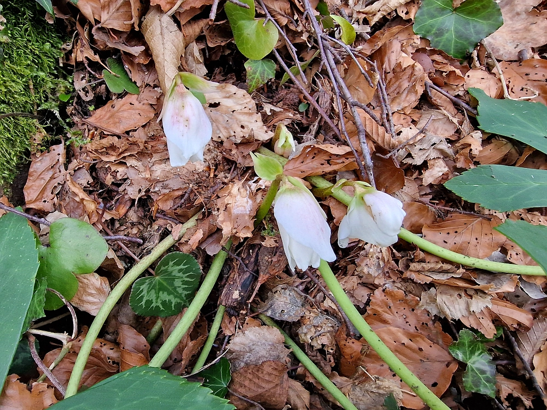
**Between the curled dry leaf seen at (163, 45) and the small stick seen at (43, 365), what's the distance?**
19.1 cm

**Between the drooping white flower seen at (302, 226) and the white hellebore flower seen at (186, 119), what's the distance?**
7.4 cm

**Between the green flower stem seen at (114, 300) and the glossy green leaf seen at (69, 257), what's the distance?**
3.3 cm

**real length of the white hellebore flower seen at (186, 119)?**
4.4 cm

